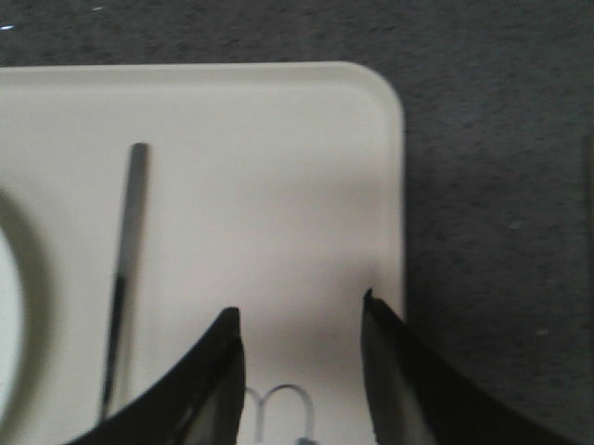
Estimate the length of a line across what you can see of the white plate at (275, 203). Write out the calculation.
True size: about 17.5 cm
Edge pixels: (41, 253), (401, 253)
Size in pixels = 401 - 41 = 360 px
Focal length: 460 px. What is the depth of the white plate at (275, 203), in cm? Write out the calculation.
Depth = focal length * true size / size in pixels = 460 * 17.5 / 360 = 22.4 cm
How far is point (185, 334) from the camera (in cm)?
21.6
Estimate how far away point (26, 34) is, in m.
0.26
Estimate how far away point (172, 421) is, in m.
0.07
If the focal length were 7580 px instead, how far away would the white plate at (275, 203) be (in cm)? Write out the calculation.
Depth = focal length * true size / size in pixels = 7580 * 17.5 / 360 = 368.5 cm
